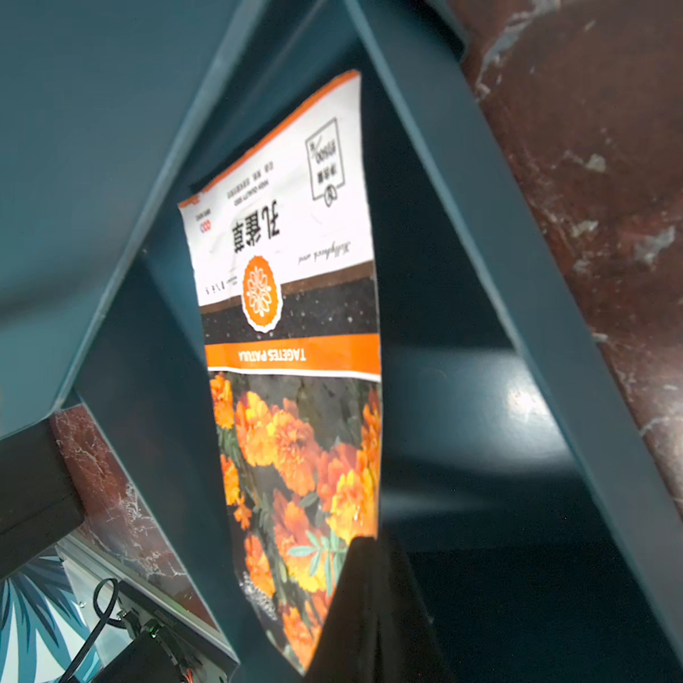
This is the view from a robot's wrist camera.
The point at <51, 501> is 0.024 metres above the countertop.
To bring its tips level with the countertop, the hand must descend 0.068 metres.
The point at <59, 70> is 0.097 metres above the countertop.
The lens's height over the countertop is 0.129 metres.
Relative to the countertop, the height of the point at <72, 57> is 0.096 metres.
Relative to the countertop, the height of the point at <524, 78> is 0.000 metres.
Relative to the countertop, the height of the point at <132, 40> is 0.089 metres.
